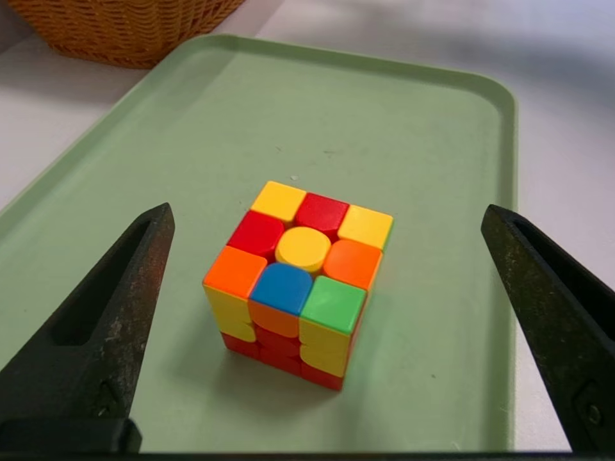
Which is closer to where the photo was taken from, the multicoloured puzzle cube located at (298, 282) or the tray located at (205, 129)? Answer in a sentence. Answer: Of the multicoloured puzzle cube located at (298, 282) and the tray located at (205, 129), the camera is closer to the multicoloured puzzle cube.
How far does the camera sit from the spot at pixel (160, 429)? Give it in inches. Answer in a sentence. Answer: The spot at pixel (160, 429) lies at roughly 6.5 inches from the camera.
The spot at pixel (327, 231) is how far from the camera? Give it in inches. Answer in a sentence. Answer: The range from the camera to the spot at pixel (327, 231) is 6.2 inches.
From where the camera stands, is the spot at pixel (198, 147) or the spot at pixel (318, 251) closer? Answer in a sentence. Answer: The spot at pixel (198, 147) and the spot at pixel (318, 251) differ in depth, and the closer of them is the spot at pixel (318, 251).
From the tray located at (205, 129), how far is the multicoloured puzzle cube located at (298, 282)? Give it in inches. Answer in a sentence. Answer: The distance from the tray located at (205, 129) to the multicoloured puzzle cube located at (298, 282) is 7.0 inches.
What distance separates the spot at pixel (69, 124) from the camera? Give it in inches. Answer in a sentence. Answer: Relative to the camera, the spot at pixel (69, 124) sits at a depth of 11.6 inches.
How far is the spot at pixel (400, 429) from where the picture was taken? Give it in inches. Answer in a sentence. Answer: The depth of the spot at pixel (400, 429) is 6.6 inches.
